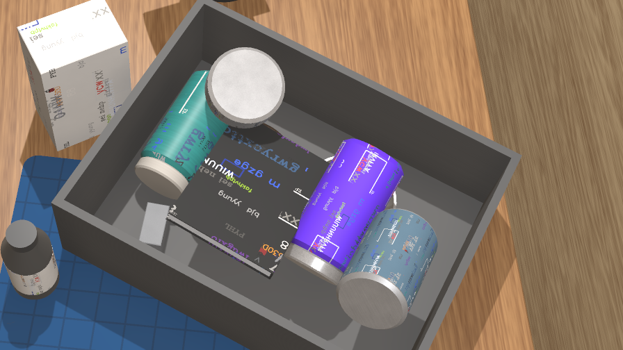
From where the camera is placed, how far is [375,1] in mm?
1362

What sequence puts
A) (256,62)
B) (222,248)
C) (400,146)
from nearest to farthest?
(222,248) < (256,62) < (400,146)

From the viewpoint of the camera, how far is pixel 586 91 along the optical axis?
4.610 ft

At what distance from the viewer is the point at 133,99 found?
44.05 inches

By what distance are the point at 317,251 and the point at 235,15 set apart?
0.290m

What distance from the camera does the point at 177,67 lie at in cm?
120.8

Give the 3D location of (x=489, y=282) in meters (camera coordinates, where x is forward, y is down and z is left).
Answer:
(1.205, 0.123, -0.203)

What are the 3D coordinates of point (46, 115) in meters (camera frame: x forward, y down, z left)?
(1.168, -0.066, 0.294)

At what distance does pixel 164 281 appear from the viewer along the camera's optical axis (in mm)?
1087

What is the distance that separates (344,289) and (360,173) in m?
0.135

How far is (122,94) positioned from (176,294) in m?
0.239

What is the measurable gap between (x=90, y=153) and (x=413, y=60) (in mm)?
449

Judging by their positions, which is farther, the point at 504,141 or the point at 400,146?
the point at 504,141

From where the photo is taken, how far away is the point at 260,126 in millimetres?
1177

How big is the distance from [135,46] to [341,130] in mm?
272

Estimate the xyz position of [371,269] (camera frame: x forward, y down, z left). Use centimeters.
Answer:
(101.0, 9.0, -5.8)

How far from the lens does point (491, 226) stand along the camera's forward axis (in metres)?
1.237

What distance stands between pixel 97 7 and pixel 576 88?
26.61 inches

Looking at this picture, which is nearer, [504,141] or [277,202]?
[277,202]

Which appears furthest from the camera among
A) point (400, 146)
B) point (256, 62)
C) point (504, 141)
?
point (504, 141)

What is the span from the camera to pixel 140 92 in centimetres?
112.4

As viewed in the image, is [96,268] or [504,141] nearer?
[96,268]

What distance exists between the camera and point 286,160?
3.804 ft
